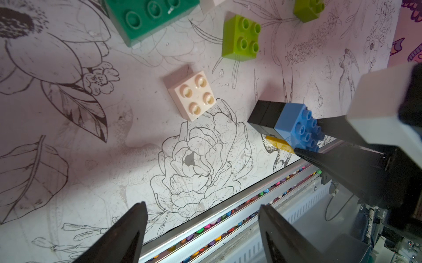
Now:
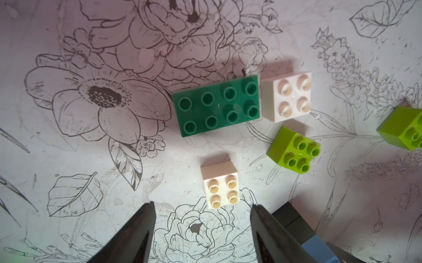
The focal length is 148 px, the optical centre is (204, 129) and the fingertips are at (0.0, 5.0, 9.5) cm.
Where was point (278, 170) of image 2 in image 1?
[237, 71]
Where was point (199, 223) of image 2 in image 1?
[190, 153]
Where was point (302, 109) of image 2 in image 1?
out of view
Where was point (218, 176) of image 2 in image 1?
[187, 80]
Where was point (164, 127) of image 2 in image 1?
[107, 49]
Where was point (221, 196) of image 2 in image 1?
[198, 102]
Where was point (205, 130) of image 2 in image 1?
[152, 26]
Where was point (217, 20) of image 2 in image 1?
out of view
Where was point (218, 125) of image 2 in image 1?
[163, 13]
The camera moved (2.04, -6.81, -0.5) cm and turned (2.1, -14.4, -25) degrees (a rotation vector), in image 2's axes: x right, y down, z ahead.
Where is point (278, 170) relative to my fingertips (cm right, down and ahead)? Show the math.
Match in image 1: (237, 71)
Lens distortion: small, but non-square pixels can throw off triangulation
Estimated depth ≈ 16.1 cm
Right of the camera ≈ 8.1 cm
Down from the camera ≈ 4.2 cm
From the fingertips = (right, down, depth) - fingertips = (8.1, 4.2, 16.1) - (0.0, 5.0, 9.5) = (8.1, -0.8, 6.6) cm
Between the fingers? no
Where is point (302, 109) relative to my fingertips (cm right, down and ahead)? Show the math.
Match in image 1: out of view, so can't triangulate
Estimated depth ≈ 11.9 cm
Right of the camera = (x - centre x) * depth / focal length = (302 - 204) * 11.9 / 148 = 7.9 cm
Down from the camera = (y - centre y) * depth / focal length = (109 - 129) * 11.9 / 148 = -1.6 cm
From the fingertips = (right, down, depth) - fingertips = (7.9, -1.6, 11.9) - (0.0, 5.0, 9.5) = (7.9, -6.6, 2.4) cm
Between the fingers? no
